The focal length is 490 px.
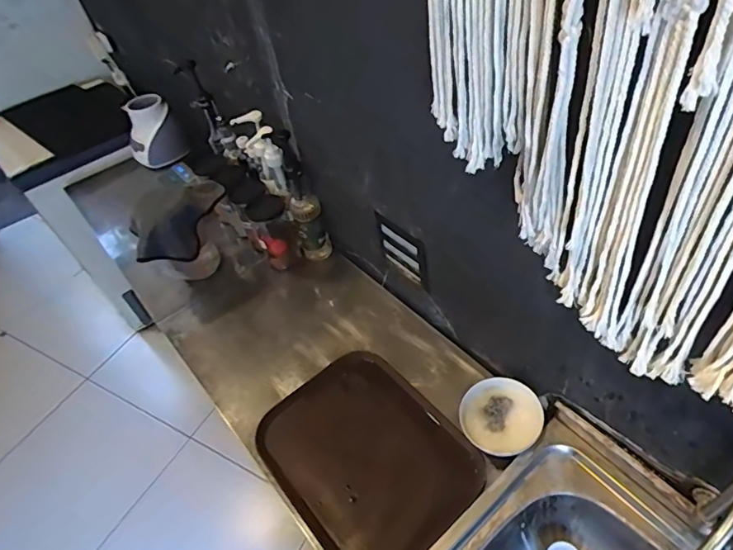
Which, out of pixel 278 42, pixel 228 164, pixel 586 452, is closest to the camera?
pixel 586 452

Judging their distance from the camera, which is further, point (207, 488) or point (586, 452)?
point (207, 488)

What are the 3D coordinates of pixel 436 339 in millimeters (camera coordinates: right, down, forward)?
(161, 146, 1104)

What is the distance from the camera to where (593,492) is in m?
0.79

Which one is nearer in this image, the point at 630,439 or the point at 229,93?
the point at 630,439

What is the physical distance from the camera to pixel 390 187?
2.971 ft

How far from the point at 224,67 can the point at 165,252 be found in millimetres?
474

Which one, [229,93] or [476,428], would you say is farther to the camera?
[229,93]

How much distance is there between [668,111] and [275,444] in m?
0.86

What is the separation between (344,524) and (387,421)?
7.39 inches

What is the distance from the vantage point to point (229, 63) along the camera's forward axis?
1197mm

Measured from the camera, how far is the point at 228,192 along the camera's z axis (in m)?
1.26

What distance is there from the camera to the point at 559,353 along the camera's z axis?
2.524 feet

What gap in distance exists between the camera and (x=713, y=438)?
0.58m

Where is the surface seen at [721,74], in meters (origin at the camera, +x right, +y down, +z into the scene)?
(0.239, -0.135, 0.308)

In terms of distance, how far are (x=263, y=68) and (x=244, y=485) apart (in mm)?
1457

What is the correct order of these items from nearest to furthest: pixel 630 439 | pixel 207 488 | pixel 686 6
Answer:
pixel 686 6 < pixel 630 439 < pixel 207 488

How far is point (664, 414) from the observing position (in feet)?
2.12

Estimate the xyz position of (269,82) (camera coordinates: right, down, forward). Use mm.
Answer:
(-200, -404, 1049)

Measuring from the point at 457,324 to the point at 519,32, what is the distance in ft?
2.20

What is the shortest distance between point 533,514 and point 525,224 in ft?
1.88

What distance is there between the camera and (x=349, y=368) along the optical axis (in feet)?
3.31

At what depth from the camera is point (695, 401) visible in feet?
1.92
